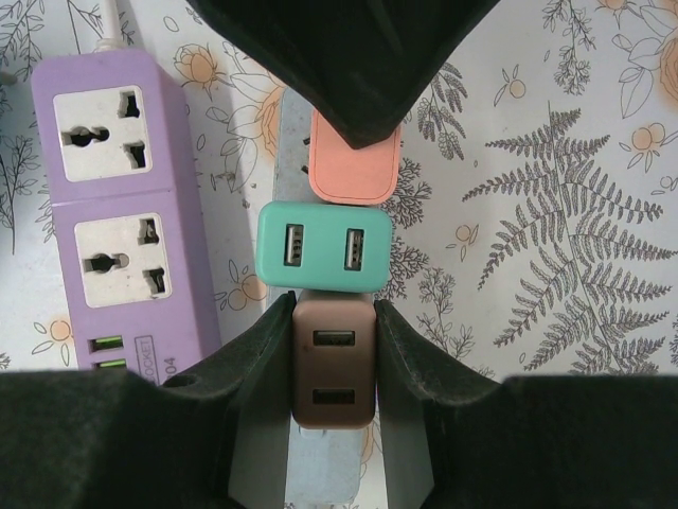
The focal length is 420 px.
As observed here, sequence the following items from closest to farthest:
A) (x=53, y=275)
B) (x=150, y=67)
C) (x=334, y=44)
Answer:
(x=334, y=44)
(x=150, y=67)
(x=53, y=275)

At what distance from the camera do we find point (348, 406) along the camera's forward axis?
4.4cm

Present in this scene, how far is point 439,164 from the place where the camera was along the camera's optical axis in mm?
198

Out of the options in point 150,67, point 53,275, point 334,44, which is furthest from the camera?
point 53,275

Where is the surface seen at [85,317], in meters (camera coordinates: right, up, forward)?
(-0.100, -0.025, 0.162)

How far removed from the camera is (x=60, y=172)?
0.524 feet

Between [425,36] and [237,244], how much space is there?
0.133 m

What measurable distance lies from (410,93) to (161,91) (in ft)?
0.355

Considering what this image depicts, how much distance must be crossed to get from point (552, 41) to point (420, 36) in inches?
5.98

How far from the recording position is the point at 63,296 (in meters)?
0.191

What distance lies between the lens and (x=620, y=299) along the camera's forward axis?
20.5 centimetres

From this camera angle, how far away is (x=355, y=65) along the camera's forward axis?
9.0 centimetres

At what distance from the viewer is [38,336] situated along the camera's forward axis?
191 mm

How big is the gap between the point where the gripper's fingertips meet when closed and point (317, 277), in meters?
0.028

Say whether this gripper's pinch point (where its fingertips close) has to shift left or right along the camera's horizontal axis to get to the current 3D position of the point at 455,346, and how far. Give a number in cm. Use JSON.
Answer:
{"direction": "right", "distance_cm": 5.7}

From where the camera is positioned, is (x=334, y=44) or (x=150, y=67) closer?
(x=334, y=44)

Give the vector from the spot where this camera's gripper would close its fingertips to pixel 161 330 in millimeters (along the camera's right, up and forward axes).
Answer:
(-69, -11, 15)

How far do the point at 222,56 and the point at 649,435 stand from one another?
205mm

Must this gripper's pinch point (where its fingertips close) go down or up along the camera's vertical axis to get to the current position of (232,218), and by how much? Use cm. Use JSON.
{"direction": "up", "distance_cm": 3.5}

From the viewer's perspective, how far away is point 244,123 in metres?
0.193

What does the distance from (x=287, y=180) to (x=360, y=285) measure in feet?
0.209

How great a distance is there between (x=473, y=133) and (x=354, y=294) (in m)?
0.114

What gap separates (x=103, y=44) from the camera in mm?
183

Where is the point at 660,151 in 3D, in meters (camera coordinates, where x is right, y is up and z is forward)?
(0.157, 0.050, 0.203)

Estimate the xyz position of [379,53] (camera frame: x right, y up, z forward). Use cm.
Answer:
(0.8, 4.2, 8.8)

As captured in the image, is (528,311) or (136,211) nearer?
(136,211)
